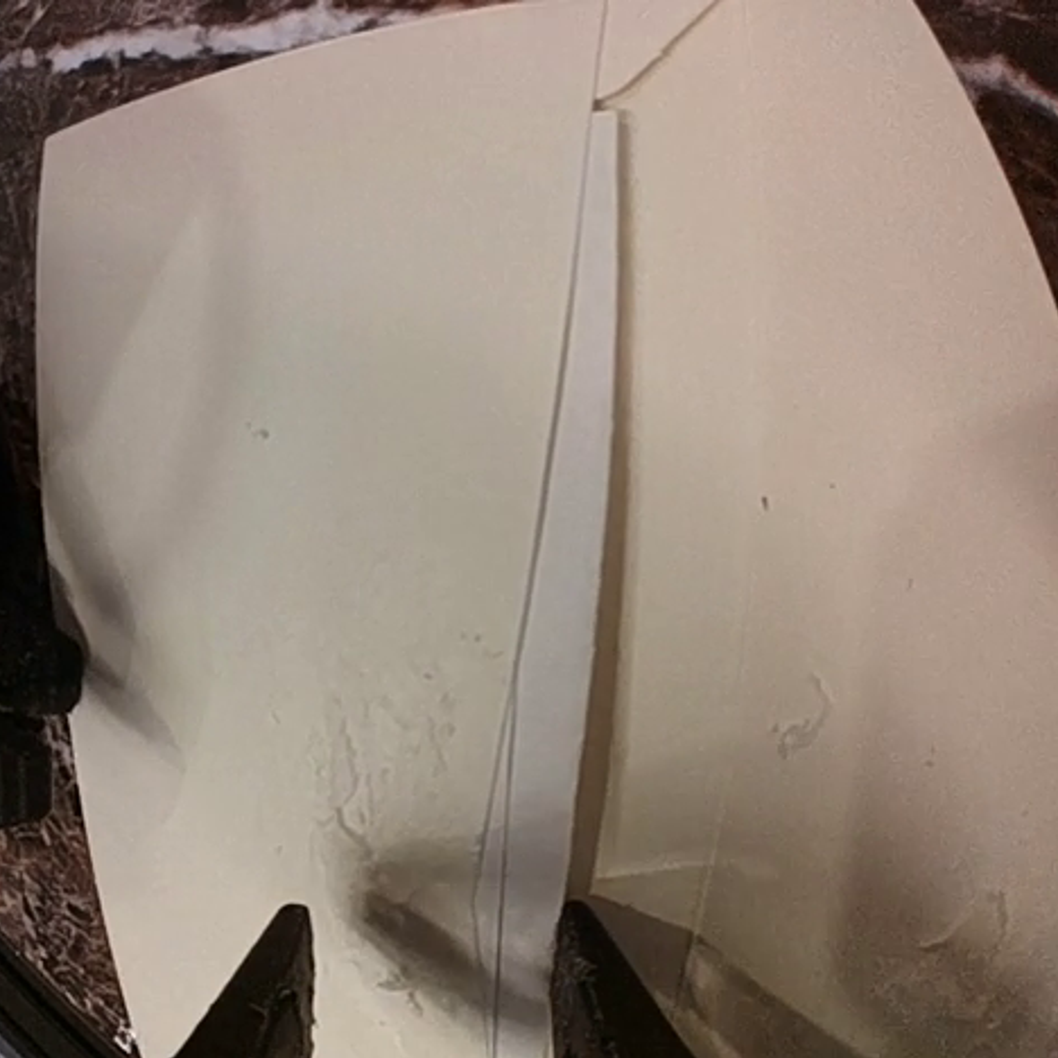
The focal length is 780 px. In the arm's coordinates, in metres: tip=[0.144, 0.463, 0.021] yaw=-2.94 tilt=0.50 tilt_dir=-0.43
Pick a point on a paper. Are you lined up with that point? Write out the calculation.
Paper: pixel (306, 254)
Where the gripper would land: (446, 916)
Error right in the picture ~ -0.018 m
Error up in the picture ~ 0.087 m
Picture right, in the arm's axes = (cos(yaw), sin(yaw)) = (cos(-2.94), sin(-2.94)) = (-0.980, -0.200)
Picture up, in the arm's axes = (-sin(yaw), cos(yaw)) = (0.200, -0.980)
Move = error right * picture right + error up * picture up = -0.018 * (-0.980, -0.200) + 0.087 * (0.200, -0.980) = (0.035, -0.082) m
Target = tip + move = (0.144, 0.463) + (0.035, -0.082) = (0.179, 0.381) m
Length of the move = sqrt(0.035**2 + (-0.082)**2) = 0.089 m
Lined up (within 0.02 m)? 0.089 >= 0.02, so no
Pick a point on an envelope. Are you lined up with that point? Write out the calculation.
Envelope: pixel (342, 295)
Where the gripper would land: (446, 916)
Error right in the picture ~ -0.013 m
Error up in the picture ~ 0.081 m
Picture right, in the arm's axes = (cos(yaw), sin(yaw)) = (cos(-2.94), sin(-2.94)) = (-0.980, -0.200)
Picture up, in the arm's axes = (-sin(yaw), cos(yaw)) = (0.200, -0.980)
Move = error right * picture right + error up * picture up = -0.013 * (-0.980, -0.200) + 0.081 * (0.200, -0.980) = (0.029, -0.077) m
Target = tip + move = (0.144, 0.463) + (0.029, -0.077) = (0.173, 0.386) m
Length of the move = sqrt(0.029**2 + (-0.077)**2) = 0.082 m
Lined up (within 0.02 m)? 0.082 >= 0.02, so no
